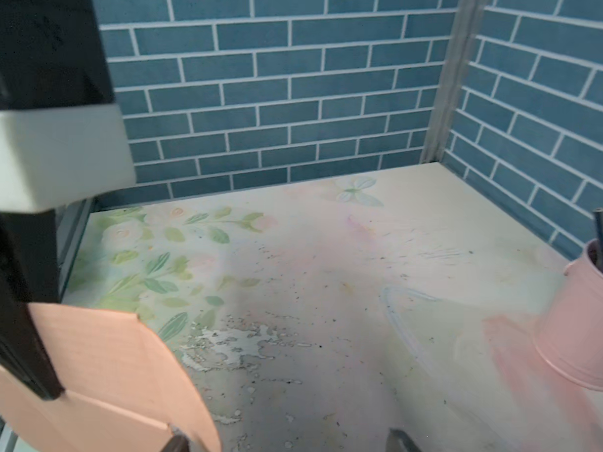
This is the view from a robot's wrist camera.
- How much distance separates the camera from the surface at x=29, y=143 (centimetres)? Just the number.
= 6.6
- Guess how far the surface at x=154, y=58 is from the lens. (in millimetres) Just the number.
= 559
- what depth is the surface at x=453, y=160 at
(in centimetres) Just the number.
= 78.6
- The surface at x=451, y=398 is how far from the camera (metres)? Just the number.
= 0.337
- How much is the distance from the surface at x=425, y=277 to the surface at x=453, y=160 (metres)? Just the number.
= 0.402
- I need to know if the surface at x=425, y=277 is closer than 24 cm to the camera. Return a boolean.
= False
